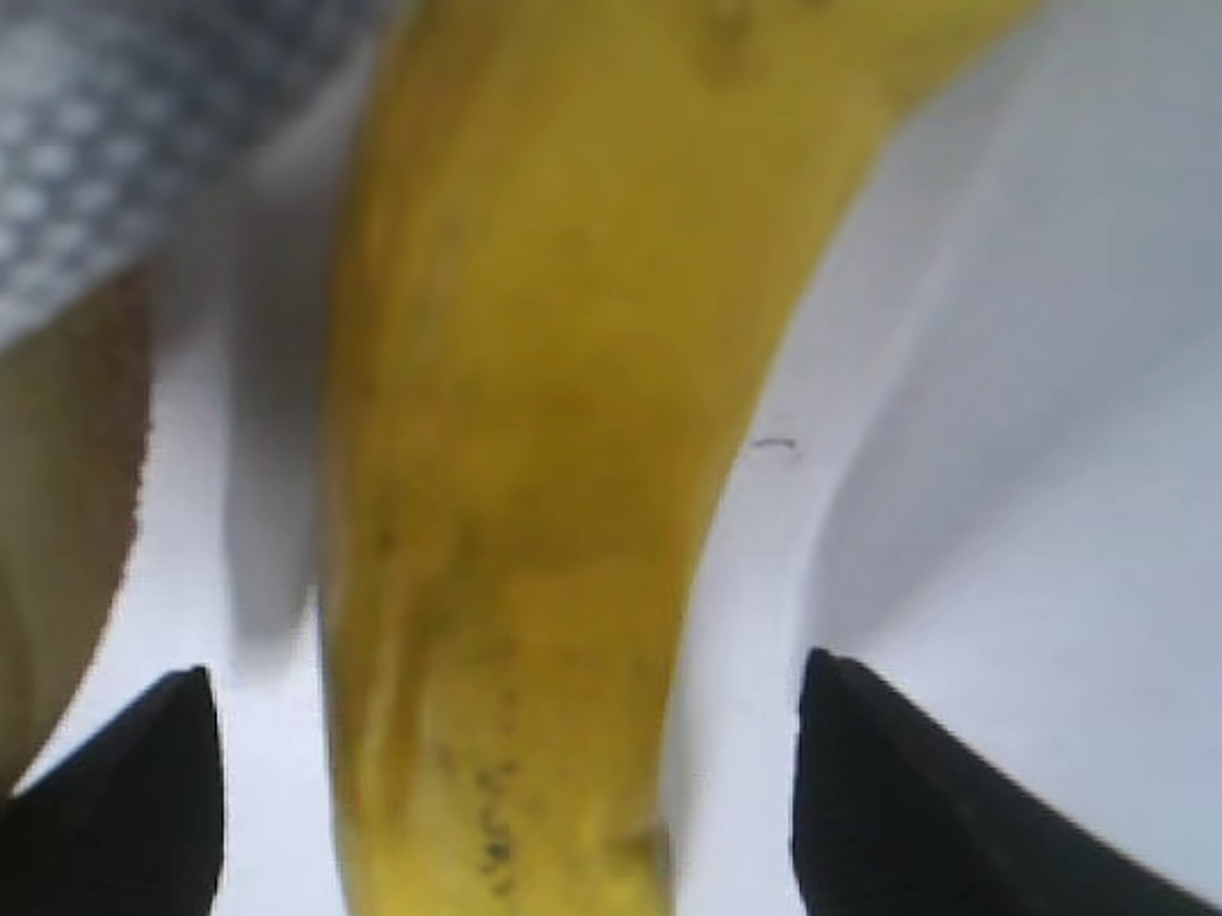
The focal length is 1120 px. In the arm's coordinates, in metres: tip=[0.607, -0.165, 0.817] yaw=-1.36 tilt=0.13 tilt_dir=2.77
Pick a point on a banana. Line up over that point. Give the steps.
Banana: pixel (604, 195)
Where the gripper would land: (503, 741)
Offset right in the image ≈ 0.007 m
Offset up in the image ≈ 0.063 m
Image right, in the arm's axes = (cos(yaw), sin(yaw)) = (cos(-1.36), sin(-1.36)) = (0.209, -0.978)
Image up, in the arm's axes = (-sin(yaw), cos(yaw)) = (0.978, 0.209)
Move = offset right × image right + offset up × image up = 0.007 × (0.209, -0.978) + 0.063 × (0.978, 0.209) = (0.063, 0.006) m
New position = tip + move = (0.607, -0.165) + (0.063, 0.006) = (0.670, -0.159) m
Distance to move = √(0.063² + 0.006²) = 0.063 m
Already lined up (within 0.02 m)? 0.063 ≥ 0.02, so no
